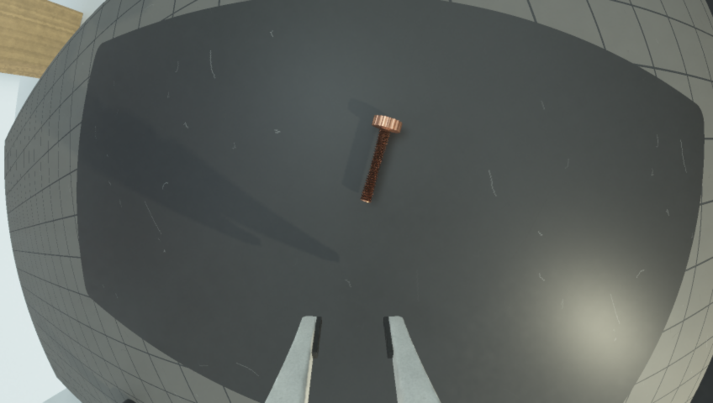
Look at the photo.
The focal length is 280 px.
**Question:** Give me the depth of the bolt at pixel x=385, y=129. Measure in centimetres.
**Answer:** 13cm

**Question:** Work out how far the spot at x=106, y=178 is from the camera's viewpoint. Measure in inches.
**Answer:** 7in

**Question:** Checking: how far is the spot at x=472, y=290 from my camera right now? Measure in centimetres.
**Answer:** 14cm

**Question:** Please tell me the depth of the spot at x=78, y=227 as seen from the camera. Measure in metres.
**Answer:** 0.21m

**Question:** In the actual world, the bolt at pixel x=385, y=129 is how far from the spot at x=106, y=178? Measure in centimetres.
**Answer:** 25cm

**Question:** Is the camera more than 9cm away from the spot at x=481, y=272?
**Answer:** yes

